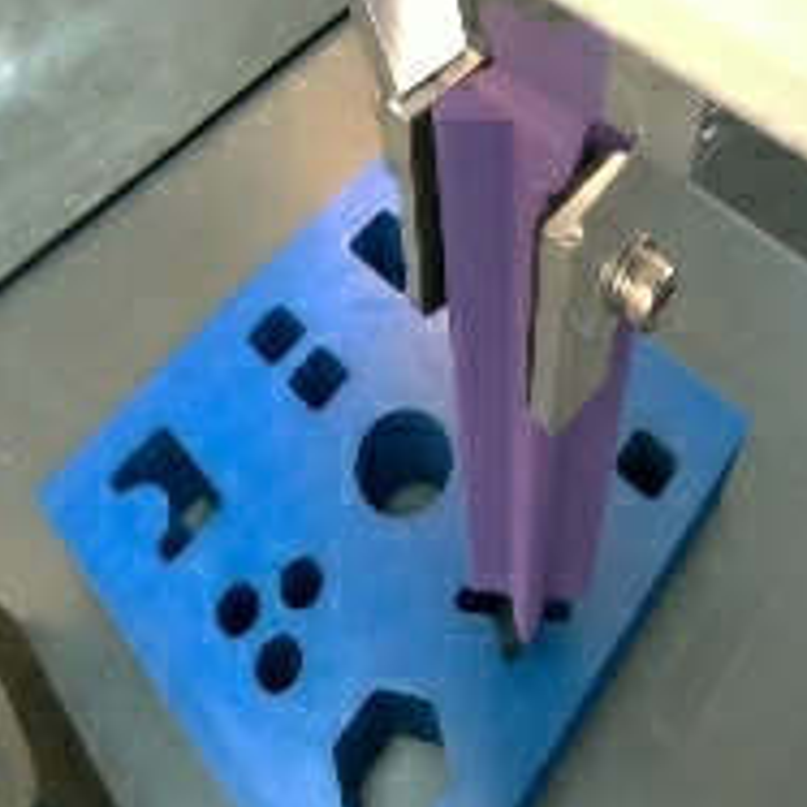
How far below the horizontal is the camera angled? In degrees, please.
52°.
